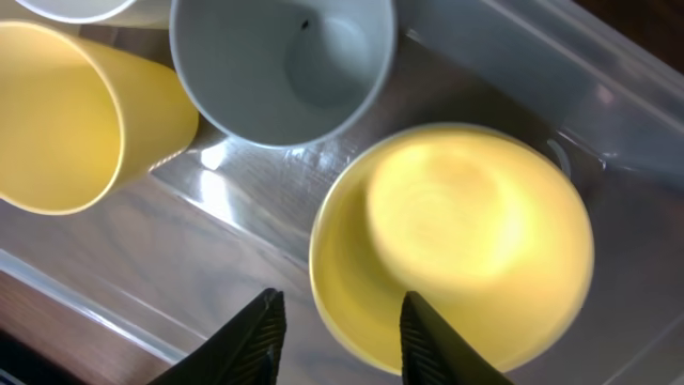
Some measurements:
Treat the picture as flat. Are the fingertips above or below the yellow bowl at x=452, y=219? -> The fingertips appear below the yellow bowl at x=452, y=219 in the picture.
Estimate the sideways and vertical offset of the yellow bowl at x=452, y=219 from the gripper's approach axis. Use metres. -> You'd move 0.064m right and 0.025m down.
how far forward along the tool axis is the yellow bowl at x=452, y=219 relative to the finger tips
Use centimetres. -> The yellow bowl at x=452, y=219: 10.0cm.
